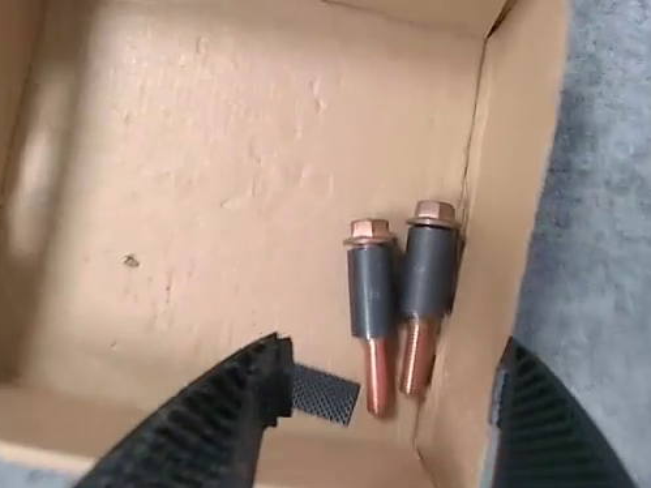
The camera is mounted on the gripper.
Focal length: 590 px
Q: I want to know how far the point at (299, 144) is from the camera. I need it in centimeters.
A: About 22.8 cm
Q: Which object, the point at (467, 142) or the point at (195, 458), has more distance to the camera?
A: The point at (467, 142)
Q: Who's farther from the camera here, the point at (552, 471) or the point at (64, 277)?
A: The point at (64, 277)
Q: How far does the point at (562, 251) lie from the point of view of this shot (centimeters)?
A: About 22.8 cm
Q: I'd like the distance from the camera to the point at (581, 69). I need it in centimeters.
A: About 23.0 cm
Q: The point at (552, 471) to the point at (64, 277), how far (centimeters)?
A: About 19.7 cm
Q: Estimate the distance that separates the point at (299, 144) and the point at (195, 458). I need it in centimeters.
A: About 15.4 cm
